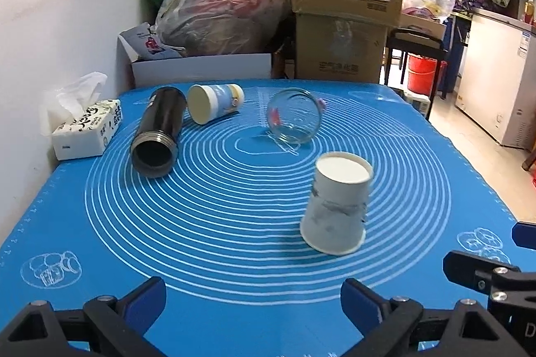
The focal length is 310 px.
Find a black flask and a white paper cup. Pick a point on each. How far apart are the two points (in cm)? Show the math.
Black flask: pixel (159, 133), depth ≈ 36.5 cm
White paper cup: pixel (336, 207), depth ≈ 26.3 cm
Gap in the image plane ≈ 21.2 cm
Depth gap = 36.5 − 26.3 = 10.2 cm
Total distance = √(gap in the image plane² + depth gap²) = √(21.2² + 10.2²) = 23.5 cm
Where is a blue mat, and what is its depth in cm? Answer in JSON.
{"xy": [213, 228], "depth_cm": 32.2}
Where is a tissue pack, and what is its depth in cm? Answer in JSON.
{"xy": [87, 127], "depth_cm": 41.6}
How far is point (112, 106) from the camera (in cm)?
48.4
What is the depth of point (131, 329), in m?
0.08
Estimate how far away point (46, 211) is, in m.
0.34
